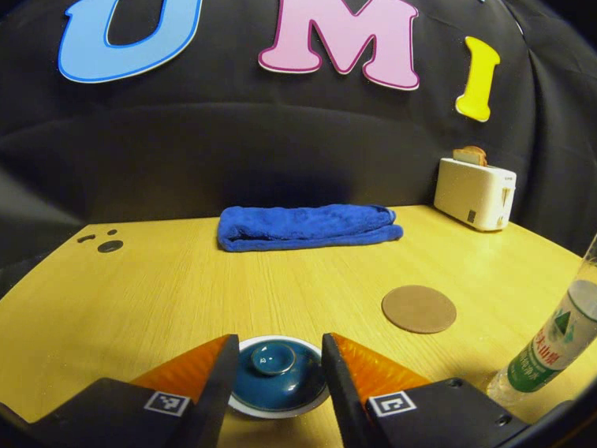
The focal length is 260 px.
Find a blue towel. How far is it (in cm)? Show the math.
Position in the image: (339, 224)
Opposite edges: (218, 229), (396, 225)
Apparent size = √((396 - 218)² + (229 - 225)²) = 178 px
Real size ≈ 33.9 cm
Distance = focal length · real size / apparent size = 260 · 33.9 / 178 = 49.5 cm
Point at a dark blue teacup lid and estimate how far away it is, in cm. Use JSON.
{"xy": [279, 388], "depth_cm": 11.2}
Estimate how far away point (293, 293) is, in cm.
31.3
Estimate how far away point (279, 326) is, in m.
0.252
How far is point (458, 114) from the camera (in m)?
0.484
